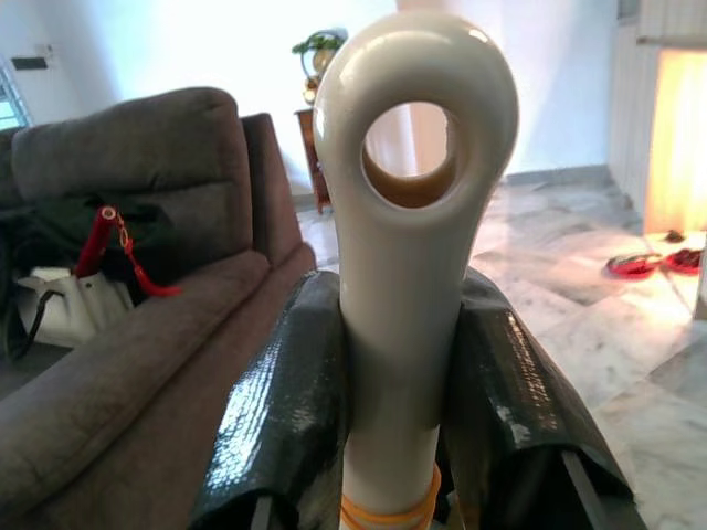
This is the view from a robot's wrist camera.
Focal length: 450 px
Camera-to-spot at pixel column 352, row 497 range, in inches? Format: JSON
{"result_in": 3.7}

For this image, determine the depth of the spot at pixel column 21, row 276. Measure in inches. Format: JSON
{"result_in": 41.2}

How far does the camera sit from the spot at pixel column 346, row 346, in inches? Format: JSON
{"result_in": 2.9}

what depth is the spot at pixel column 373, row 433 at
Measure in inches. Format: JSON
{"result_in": 3.2}

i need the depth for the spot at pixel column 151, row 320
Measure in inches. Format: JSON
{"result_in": 35.4}

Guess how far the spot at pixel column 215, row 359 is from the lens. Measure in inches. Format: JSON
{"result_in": 37.7}

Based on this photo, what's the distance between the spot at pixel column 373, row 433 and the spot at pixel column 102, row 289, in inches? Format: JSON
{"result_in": 42.2}

